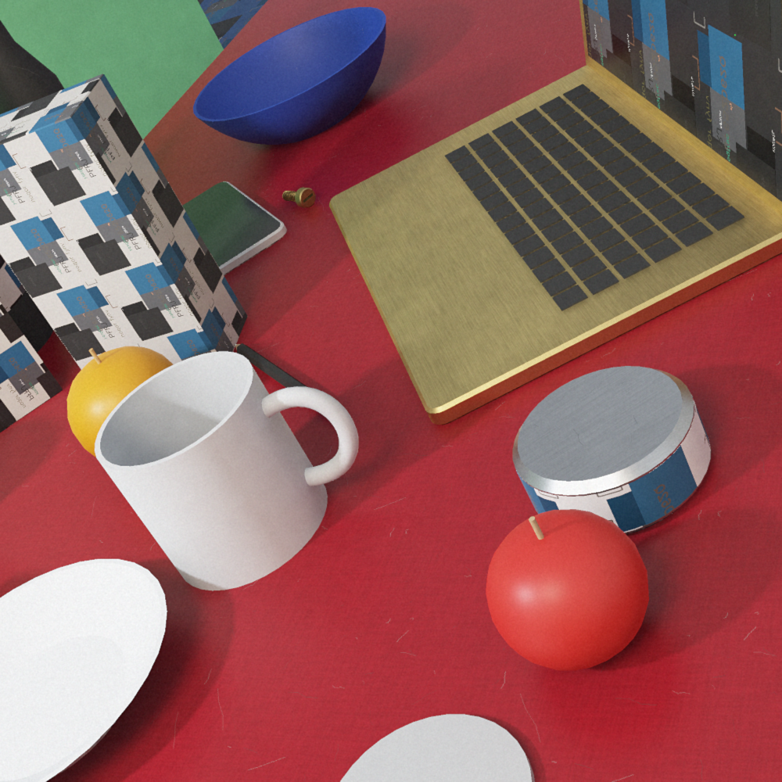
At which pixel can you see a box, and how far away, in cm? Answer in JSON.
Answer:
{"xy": [105, 233], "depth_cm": 79.8}

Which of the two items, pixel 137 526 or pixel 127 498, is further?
pixel 137 526

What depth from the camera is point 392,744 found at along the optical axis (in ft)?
1.73

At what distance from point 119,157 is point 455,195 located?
227 millimetres

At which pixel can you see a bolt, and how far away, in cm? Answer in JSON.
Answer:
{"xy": [301, 197], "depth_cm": 99.0}

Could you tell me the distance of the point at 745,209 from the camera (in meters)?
0.71

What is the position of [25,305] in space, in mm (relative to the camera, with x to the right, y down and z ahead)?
(-280, -66, 996)

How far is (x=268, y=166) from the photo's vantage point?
1.10 m

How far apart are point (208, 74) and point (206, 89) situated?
23.8 cm

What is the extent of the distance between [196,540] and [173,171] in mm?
624

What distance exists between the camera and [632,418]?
1.885ft

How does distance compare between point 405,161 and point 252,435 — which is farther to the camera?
point 405,161

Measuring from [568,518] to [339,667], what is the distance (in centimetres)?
14.0

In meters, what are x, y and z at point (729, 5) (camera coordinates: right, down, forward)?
(0.178, -0.203, 0.685)

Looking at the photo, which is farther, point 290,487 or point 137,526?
point 137,526

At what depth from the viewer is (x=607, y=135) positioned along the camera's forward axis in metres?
0.85

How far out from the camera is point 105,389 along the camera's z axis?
75.7 cm

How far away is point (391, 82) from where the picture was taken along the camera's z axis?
3.728 feet

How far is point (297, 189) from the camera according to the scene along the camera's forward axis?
1.04 m
